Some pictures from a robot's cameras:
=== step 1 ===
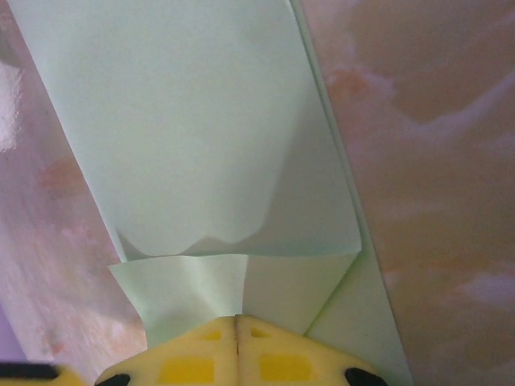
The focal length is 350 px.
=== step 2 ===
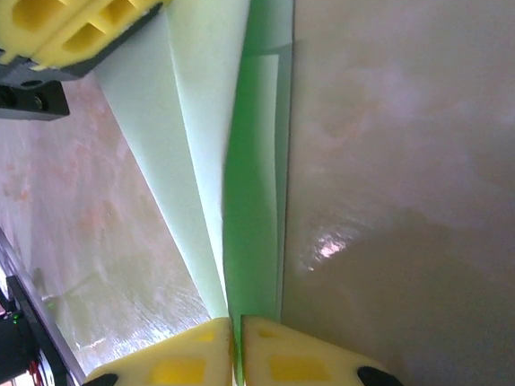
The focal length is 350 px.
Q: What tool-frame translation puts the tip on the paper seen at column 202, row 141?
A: Left: 0.4 inches, then up: 1.8 inches, then forward: 0.9 inches.
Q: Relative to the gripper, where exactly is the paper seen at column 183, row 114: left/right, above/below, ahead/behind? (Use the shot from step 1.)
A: Left: 0.5 inches, then up: 2.2 inches, then forward: 0.5 inches.
